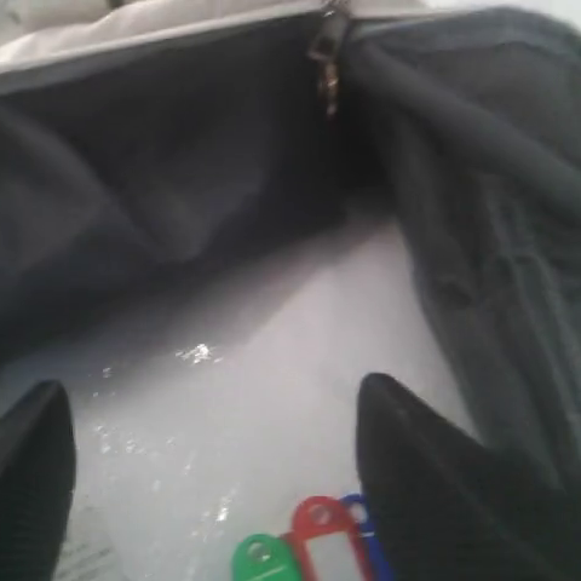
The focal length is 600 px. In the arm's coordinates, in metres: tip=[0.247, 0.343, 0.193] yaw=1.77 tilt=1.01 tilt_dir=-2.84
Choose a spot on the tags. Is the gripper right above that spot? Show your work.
Tags: pixel (308, 551)
Where the gripper would land: (254, 557)
Offset right in the picture ≈ 0.019 m
Offset up in the picture ≈ 0.001 m
Picture right, in the arm's axes = (cos(yaw), sin(yaw)) = (cos(1.77), sin(1.77)) = (-0.198, 0.980)
Picture up, in the arm's axes = (-sin(yaw), cos(yaw)) = (-0.980, -0.198)
Move = offset right · picture right + offset up · picture up = 0.019 · (-0.198, 0.980) + 0.001 · (-0.980, -0.198) = (-0.005, 0.018) m
New position = tip + move = (0.247, 0.343) + (-0.005, 0.018) = (0.242, 0.361) m
Length of the move = √((-0.005)² + 0.018²) = 0.019 m
Lined up (within 0.02 m)? 0.019 < 0.02, so yes
